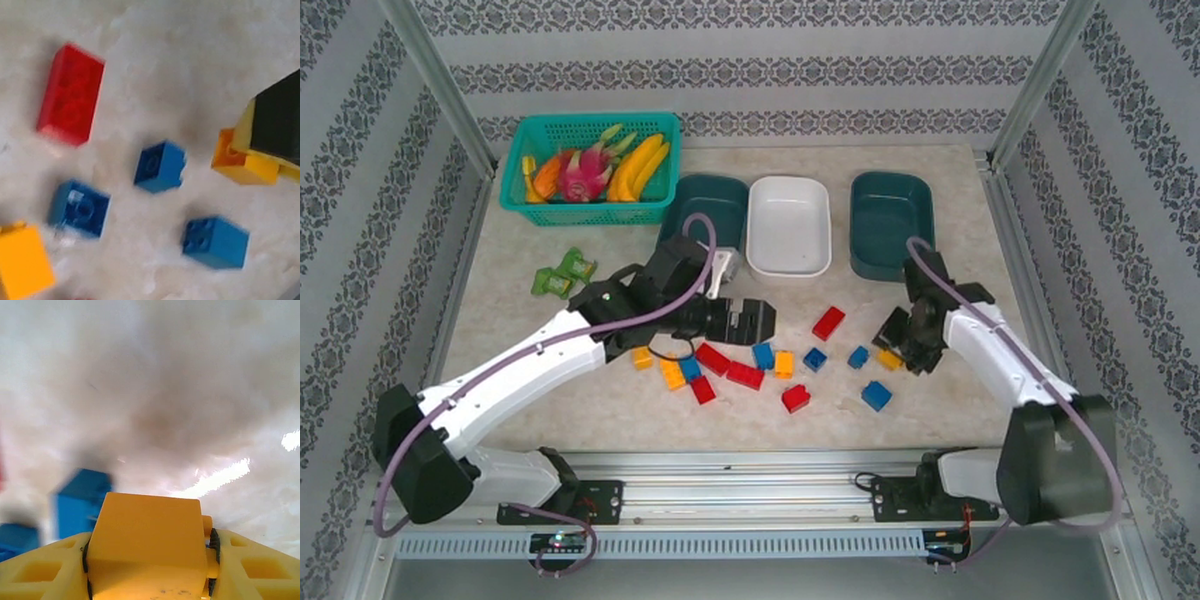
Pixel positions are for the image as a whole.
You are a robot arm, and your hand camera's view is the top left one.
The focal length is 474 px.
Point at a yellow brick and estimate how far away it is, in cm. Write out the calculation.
Pixel: (17, 262)
Edge pixels: (5, 227), (25, 298)
Size in pixels = √((25 − 5)² + (298 − 227)²) = 74 px
Physical size ≈ 4.2 cm
Distance = focal length × physical size / size in pixels = 474 × 4.2 / 74 = 26.9 cm
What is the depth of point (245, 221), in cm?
42.8
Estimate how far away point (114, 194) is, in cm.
35.4
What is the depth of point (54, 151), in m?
0.33
